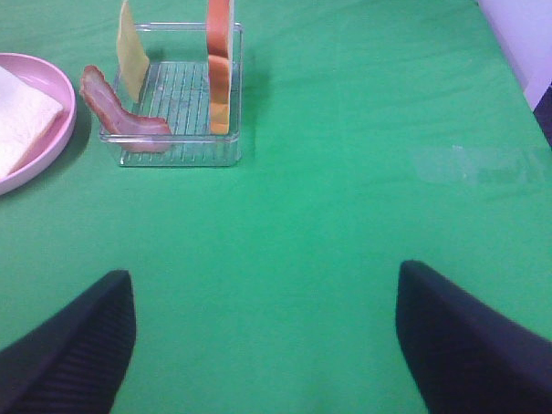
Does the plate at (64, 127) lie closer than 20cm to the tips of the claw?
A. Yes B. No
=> B. No
